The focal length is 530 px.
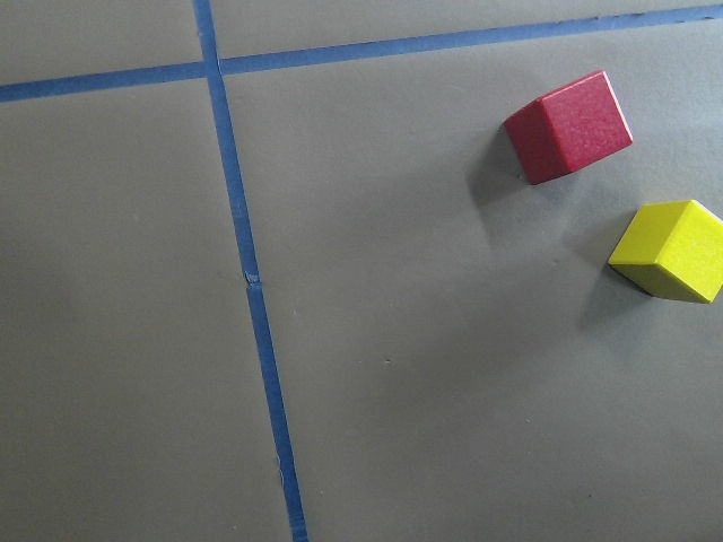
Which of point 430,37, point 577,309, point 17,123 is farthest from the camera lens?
point 577,309

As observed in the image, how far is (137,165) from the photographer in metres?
0.318

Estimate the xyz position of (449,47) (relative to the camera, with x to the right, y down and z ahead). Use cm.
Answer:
(5.8, -15.0, 34.8)

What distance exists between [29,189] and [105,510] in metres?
0.199

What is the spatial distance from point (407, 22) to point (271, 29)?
0.088 m

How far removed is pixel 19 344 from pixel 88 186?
0.102 m

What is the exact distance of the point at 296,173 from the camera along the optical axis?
0.334 m

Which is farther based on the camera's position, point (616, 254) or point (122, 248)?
point (616, 254)

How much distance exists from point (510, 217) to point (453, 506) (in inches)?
7.89

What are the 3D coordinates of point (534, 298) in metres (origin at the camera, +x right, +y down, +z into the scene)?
(0.119, 0.017, 0.363)

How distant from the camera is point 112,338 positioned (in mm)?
319

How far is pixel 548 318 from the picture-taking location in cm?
36.5

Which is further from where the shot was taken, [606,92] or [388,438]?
[388,438]

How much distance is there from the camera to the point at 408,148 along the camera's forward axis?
0.345m

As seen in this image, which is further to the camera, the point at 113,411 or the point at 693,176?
the point at 693,176

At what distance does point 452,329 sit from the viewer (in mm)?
353

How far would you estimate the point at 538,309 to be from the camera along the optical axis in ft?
1.191

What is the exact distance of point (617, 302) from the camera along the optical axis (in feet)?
1.223

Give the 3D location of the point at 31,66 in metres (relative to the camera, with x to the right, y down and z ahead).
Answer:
(-0.195, -0.123, 0.307)

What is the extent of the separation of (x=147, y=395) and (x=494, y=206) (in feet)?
0.834

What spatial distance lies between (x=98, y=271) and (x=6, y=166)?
3.15 inches

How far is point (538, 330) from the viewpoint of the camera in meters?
0.363

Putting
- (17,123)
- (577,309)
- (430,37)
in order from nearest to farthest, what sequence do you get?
(17,123), (430,37), (577,309)
